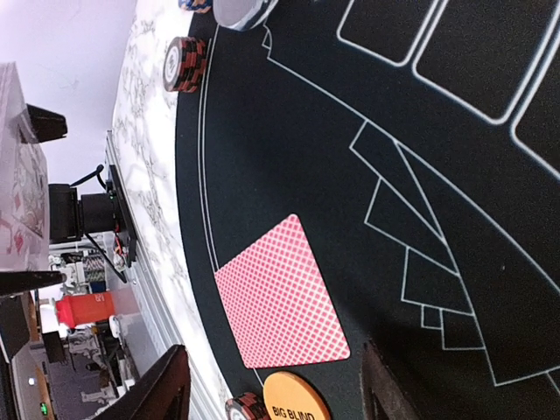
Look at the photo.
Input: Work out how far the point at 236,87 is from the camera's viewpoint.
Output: 153 mm
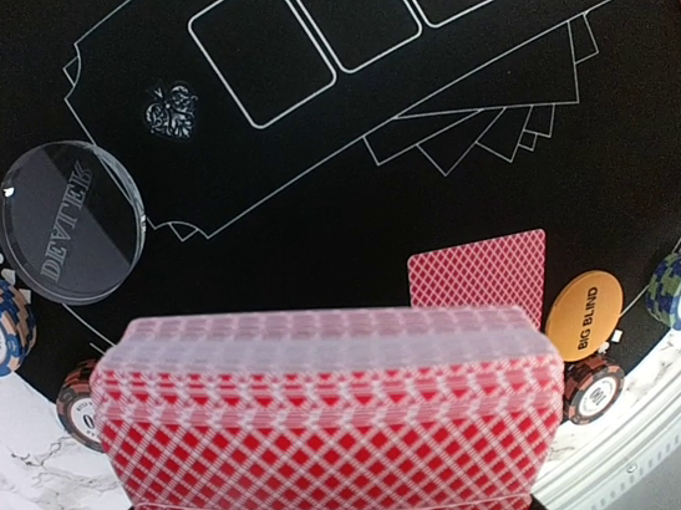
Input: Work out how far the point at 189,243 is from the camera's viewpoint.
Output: 144 mm
